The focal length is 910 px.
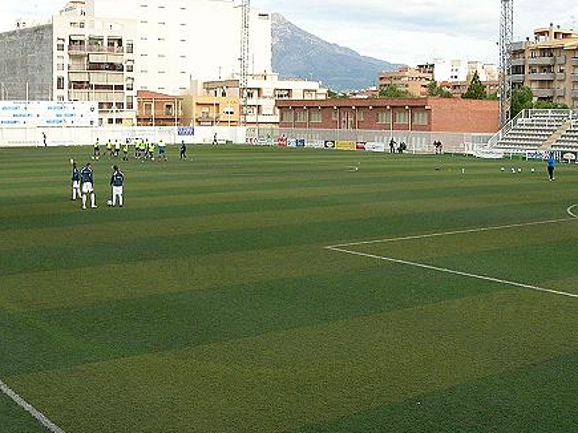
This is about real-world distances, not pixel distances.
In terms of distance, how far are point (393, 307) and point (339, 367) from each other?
442cm

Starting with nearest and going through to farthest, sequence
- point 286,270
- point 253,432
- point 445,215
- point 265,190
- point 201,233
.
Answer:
point 253,432
point 286,270
point 201,233
point 445,215
point 265,190

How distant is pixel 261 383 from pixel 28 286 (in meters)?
8.71

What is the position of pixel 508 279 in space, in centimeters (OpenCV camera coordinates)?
(512, 147, 2124)

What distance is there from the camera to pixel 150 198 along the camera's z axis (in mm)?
39380

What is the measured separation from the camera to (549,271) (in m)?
22.3

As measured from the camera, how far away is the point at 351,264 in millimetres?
23066

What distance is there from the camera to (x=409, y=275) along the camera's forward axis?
21.7 metres

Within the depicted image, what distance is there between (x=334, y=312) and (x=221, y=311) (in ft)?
7.18

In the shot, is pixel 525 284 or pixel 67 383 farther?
pixel 525 284

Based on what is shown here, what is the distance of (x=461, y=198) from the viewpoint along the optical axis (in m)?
41.0

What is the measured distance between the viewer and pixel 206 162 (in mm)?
66999

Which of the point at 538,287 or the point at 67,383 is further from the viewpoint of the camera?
the point at 538,287

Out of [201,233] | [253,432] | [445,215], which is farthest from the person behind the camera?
[445,215]

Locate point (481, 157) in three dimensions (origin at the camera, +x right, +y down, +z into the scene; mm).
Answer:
(16867, -5177, 79653)

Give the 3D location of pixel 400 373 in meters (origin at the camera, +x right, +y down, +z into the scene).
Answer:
(1.68, 2.37, 13.70)

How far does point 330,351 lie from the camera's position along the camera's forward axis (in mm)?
14871

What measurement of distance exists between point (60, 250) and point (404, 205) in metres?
17.2

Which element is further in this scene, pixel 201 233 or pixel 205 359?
pixel 201 233

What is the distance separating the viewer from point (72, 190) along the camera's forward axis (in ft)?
136

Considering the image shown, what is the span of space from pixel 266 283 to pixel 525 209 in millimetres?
19167

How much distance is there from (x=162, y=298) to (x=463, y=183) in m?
33.2

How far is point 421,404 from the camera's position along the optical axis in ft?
40.3
